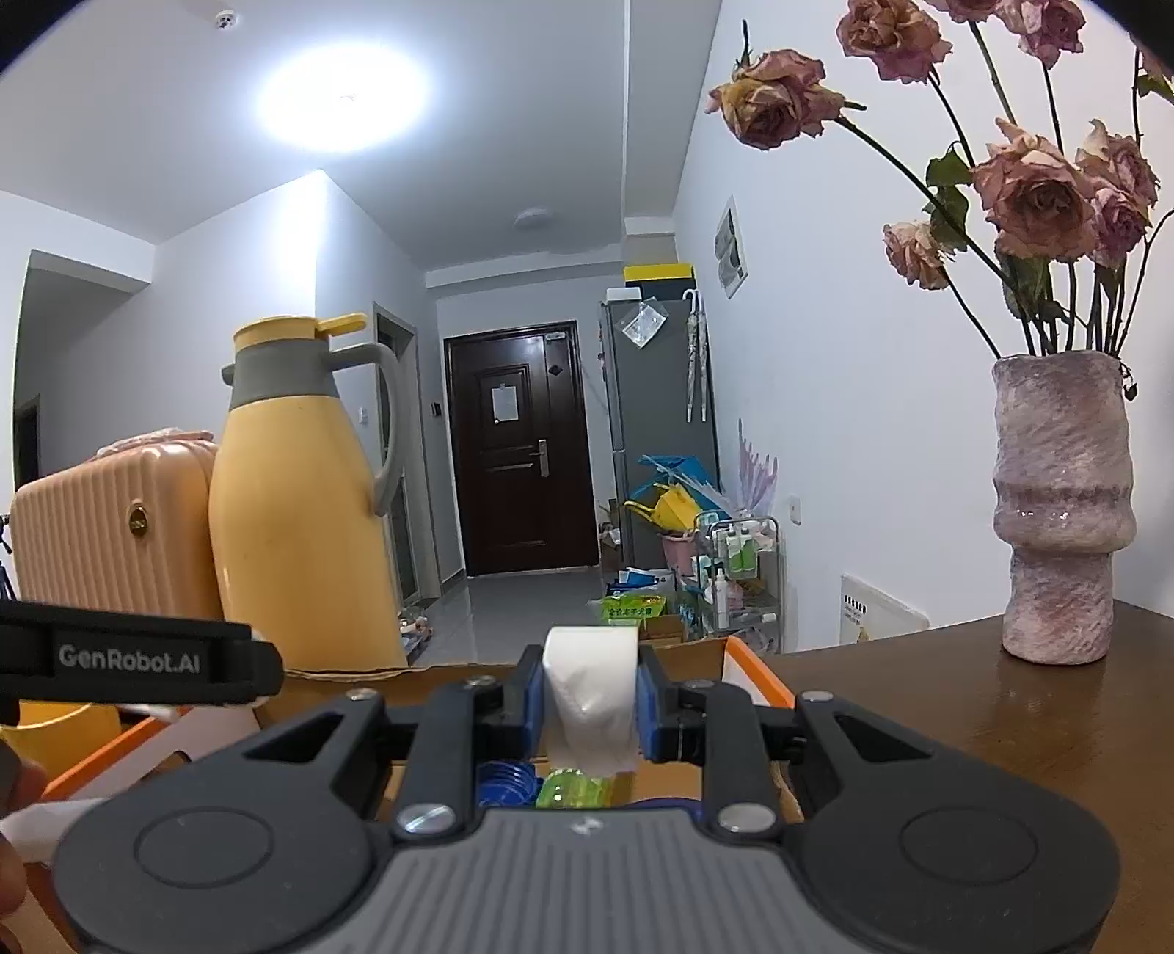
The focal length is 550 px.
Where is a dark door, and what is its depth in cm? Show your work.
Location: (522, 448)
Edge pixels: (453, 456), (587, 442)
Size in pixels = √((587 - 453)² + (456 - 442)²) = 135 px
Actual size ≈ 117.3 cm
Depth = focal length × actual size / size in pixels = 550 × 117.3 / 135 = 477.9 cm
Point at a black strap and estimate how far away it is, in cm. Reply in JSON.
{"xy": [133, 657], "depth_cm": 9.2}
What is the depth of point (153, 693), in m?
0.093
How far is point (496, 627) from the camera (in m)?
3.313
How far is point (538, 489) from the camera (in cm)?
463.2
